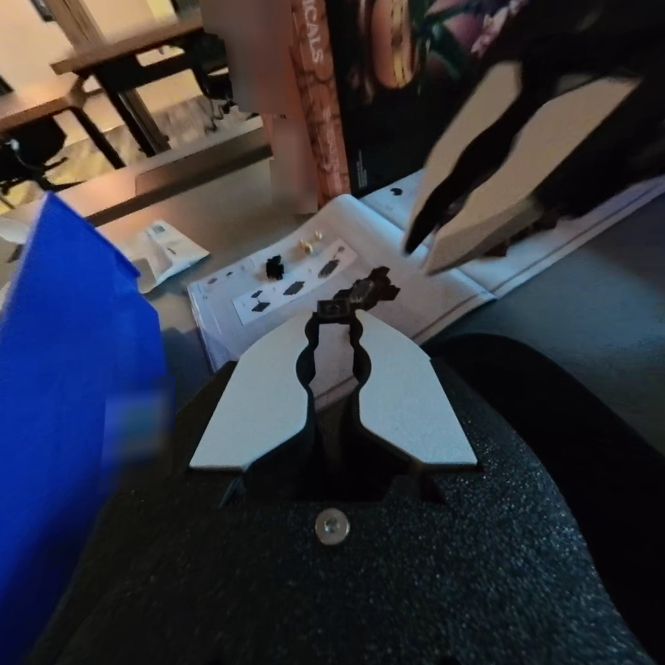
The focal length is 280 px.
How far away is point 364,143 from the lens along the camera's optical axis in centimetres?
25.9

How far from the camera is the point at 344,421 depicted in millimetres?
162

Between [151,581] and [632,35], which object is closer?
[151,581]

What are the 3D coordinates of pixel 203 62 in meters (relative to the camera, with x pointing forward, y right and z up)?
(1.291, -0.599, 1.248)

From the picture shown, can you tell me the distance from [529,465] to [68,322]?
0.174 m

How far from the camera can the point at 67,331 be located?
120 mm

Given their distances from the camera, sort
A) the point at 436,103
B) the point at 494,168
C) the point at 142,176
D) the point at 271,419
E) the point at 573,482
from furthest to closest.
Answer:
the point at 142,176, the point at 436,103, the point at 494,168, the point at 573,482, the point at 271,419

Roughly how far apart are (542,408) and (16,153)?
191.3cm

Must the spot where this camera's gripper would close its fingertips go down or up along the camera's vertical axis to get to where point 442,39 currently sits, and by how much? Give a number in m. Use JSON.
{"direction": "up", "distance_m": 0.232}

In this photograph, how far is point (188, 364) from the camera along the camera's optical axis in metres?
0.212

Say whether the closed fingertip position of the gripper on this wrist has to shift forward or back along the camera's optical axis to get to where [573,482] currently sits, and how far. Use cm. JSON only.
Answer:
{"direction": "back", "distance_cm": 2.5}

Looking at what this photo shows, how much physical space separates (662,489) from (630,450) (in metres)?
0.015

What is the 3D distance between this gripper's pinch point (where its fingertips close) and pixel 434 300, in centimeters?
9.1

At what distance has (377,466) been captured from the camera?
0.234ft

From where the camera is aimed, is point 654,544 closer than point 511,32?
Yes

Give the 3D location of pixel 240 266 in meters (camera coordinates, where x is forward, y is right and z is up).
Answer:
(0.268, -0.088, 0.064)

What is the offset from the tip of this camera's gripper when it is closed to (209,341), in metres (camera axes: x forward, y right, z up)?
(0.076, -0.097, -0.016)

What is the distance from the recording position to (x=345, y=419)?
163 mm

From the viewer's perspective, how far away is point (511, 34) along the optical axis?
129 mm

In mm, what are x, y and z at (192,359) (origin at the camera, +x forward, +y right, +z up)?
(214, -108, -21)

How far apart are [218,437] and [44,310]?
0.103 m

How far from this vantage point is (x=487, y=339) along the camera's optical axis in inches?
6.56

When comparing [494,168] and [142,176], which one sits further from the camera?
[142,176]

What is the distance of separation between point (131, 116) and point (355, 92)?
6.098ft

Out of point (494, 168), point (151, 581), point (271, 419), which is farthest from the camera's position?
point (494, 168)

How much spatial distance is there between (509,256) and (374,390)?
0.193 m

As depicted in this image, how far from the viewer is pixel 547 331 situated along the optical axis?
17.3 centimetres
